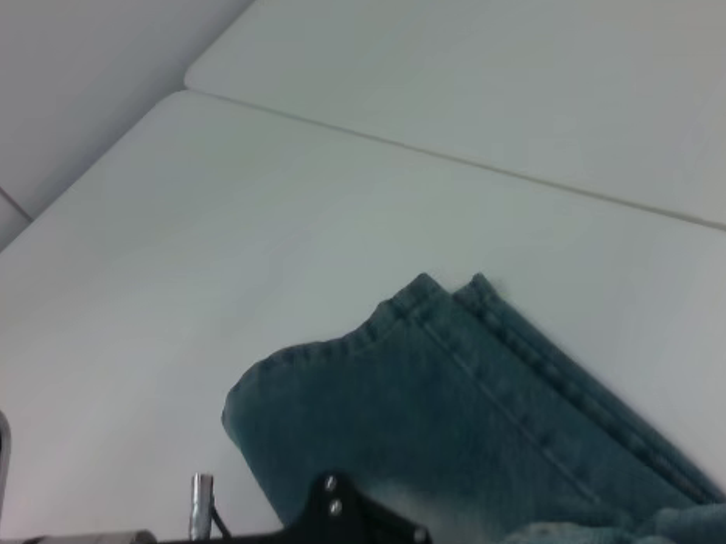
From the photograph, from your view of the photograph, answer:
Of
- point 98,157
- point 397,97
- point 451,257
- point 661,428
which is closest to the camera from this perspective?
point 661,428

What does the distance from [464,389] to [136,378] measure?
0.268m

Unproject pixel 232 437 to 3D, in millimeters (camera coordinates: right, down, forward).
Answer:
(-82, 104, 593)

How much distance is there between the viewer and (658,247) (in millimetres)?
544

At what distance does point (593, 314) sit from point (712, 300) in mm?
64

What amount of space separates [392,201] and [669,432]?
0.281 metres

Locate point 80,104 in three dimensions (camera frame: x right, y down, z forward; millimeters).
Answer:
(-277, -164, 922)

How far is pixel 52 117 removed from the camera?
0.906 metres

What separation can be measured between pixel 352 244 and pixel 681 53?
0.856 ft

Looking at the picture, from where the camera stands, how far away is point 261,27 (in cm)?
96.0

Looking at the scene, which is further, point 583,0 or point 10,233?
point 10,233

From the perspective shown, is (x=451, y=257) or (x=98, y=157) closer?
(x=451, y=257)

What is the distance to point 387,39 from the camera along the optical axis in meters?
0.826

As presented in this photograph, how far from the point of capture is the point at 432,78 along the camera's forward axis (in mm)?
754

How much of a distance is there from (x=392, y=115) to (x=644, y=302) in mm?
297

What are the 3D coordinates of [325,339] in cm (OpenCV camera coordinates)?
(-2.5, 4.5, 62.2)

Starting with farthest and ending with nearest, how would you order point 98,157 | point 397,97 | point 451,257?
1. point 98,157
2. point 397,97
3. point 451,257

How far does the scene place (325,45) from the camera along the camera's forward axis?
0.870 m

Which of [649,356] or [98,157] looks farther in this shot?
[98,157]

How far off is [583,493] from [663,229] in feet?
0.565

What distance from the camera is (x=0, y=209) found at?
0.902 m

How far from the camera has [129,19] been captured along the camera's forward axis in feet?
3.035

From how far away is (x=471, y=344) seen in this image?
55.5 cm
